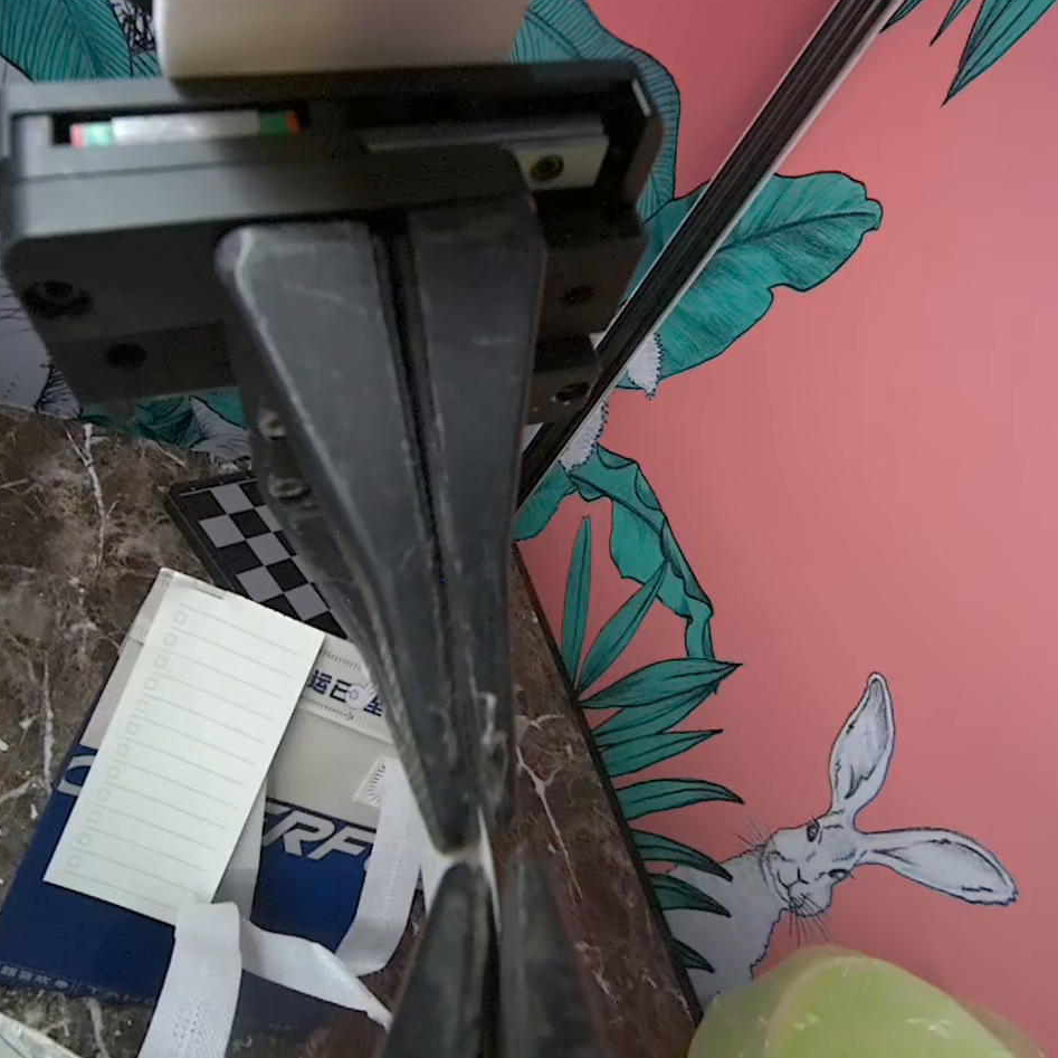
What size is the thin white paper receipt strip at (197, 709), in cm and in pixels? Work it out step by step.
Physical size ≈ 13.7 cm
Edge pixels: (120, 904), (242, 599)
Apparent size = √((242 - 120)² + (904 - 599)²) = 328 px
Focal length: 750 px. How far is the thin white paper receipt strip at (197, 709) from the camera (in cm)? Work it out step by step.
Distance = focal length × physical size / apparent size = 750 × 13.7 / 328 = 31.3 cm
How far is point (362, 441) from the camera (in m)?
0.099
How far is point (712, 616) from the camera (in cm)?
75.4
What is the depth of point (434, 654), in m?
0.098
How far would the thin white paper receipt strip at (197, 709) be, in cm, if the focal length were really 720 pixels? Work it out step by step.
Distance = focal length × physical size / apparent size = 720 × 13.7 / 328 = 30.1 cm
